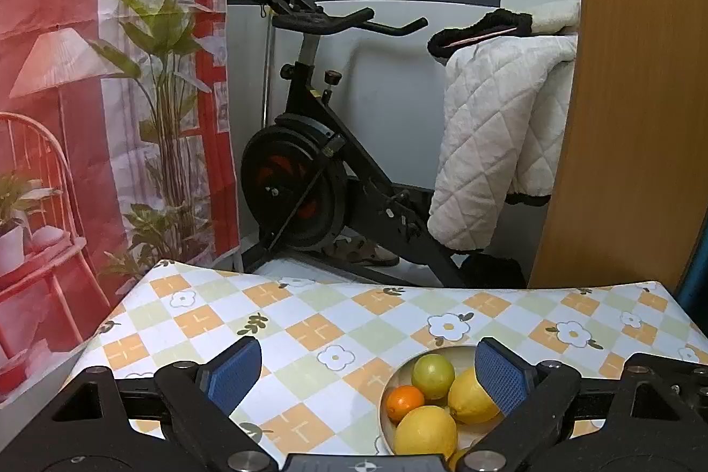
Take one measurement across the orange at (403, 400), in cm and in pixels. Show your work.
Physical size ≈ 4.0 cm
Endpoints: (386, 413), (419, 389)
Size in the image = sqrt((419 - 386)^2 + (413 - 389)^2) = 41 px
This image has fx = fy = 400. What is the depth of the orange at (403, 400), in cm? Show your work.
Depth = focal length * physical size / size in the image = 400 * 4.0 / 41 = 39.0 cm
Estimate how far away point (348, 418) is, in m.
0.39
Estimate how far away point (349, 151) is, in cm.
124.5
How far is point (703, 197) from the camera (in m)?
0.53
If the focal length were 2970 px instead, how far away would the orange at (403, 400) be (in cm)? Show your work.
Depth = focal length * physical size / size in the image = 2970 * 4.0 / 41 = 289.8 cm
